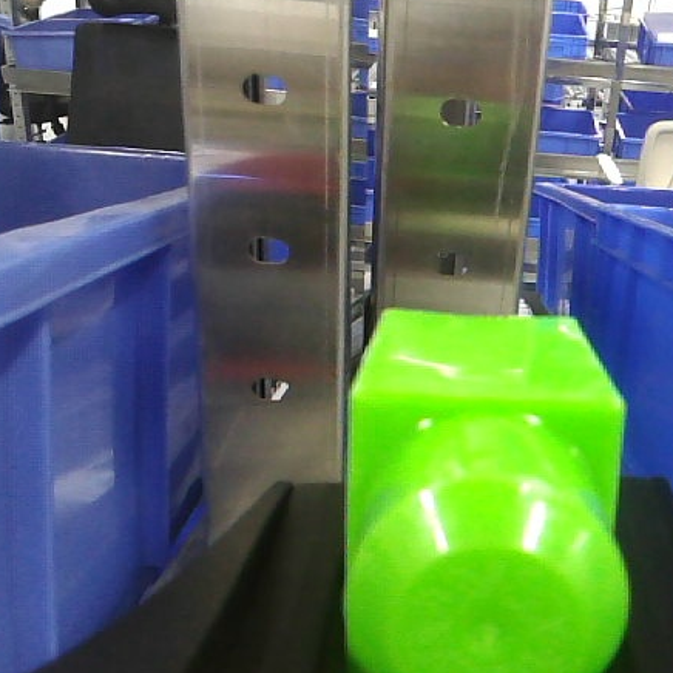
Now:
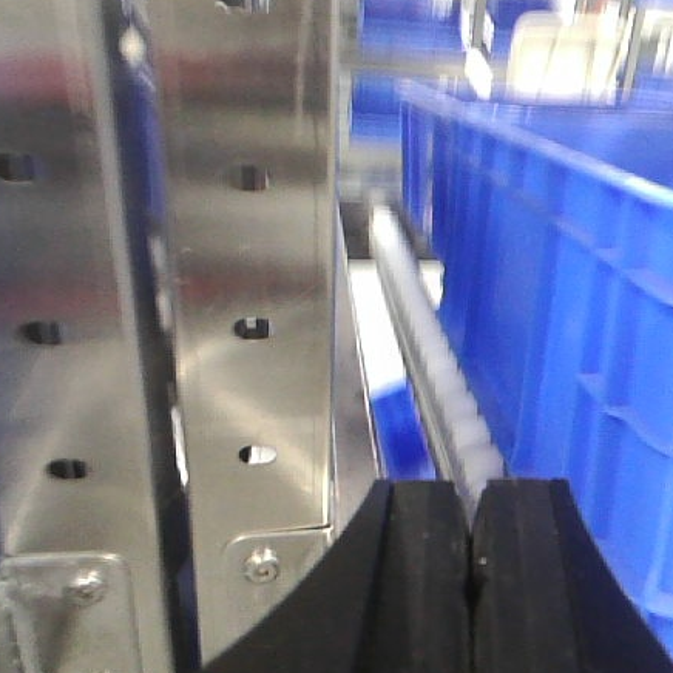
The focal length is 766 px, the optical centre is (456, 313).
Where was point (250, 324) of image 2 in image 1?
hidden
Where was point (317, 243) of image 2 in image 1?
hidden
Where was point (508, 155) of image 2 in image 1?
[658, 247]
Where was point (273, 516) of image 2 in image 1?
hidden
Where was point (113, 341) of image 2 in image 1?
[324, 401]
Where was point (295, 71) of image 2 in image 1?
[498, 175]
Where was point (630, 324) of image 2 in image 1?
out of view
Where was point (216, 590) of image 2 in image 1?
hidden
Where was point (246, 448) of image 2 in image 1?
hidden
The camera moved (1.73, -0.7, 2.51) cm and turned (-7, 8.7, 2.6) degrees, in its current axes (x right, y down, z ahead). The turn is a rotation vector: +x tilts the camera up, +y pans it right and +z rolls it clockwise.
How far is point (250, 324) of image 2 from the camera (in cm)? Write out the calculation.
Same point in image 1: hidden, so can't triangulate
Depth by eye ≈ 23.0 cm
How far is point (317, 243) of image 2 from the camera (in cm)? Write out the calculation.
Same point in image 1: hidden, so can't triangulate
Depth by eye ≈ 22.4 cm
